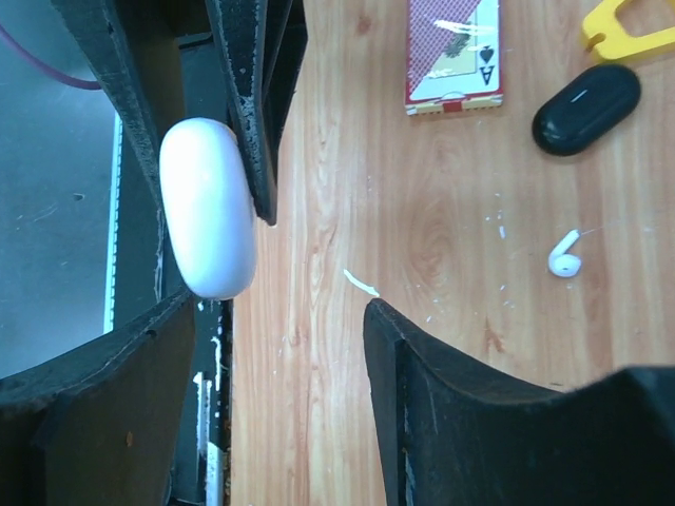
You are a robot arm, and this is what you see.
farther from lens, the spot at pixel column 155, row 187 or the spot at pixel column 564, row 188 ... the spot at pixel column 564, row 188
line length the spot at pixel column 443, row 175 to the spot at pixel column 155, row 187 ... 25 centimeters
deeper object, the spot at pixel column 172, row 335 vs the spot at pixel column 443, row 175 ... the spot at pixel column 443, row 175
